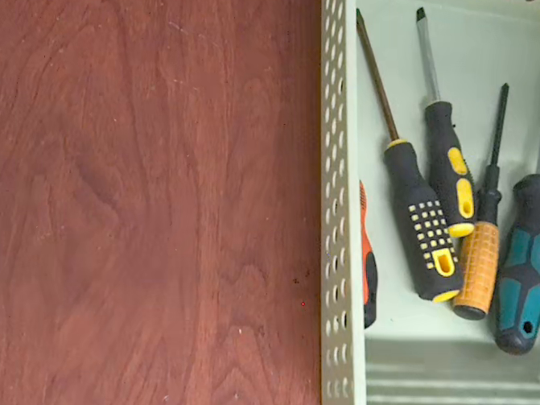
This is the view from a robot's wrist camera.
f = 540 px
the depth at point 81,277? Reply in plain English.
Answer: Along the camera's viewing axis, point 81,277 is 11.7in out.
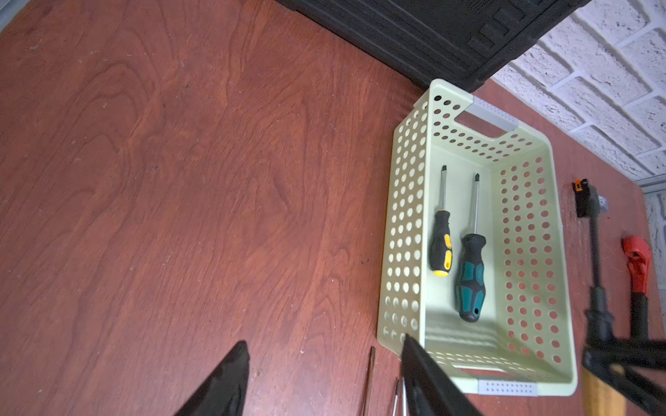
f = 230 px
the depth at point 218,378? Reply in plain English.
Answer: Along the camera's viewing axis, point 218,378 is 2.8in out.
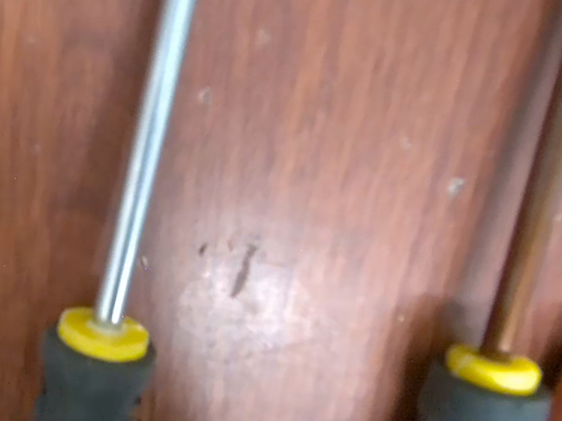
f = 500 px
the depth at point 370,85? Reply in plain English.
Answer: Along the camera's viewing axis, point 370,85 is 3.6in out.
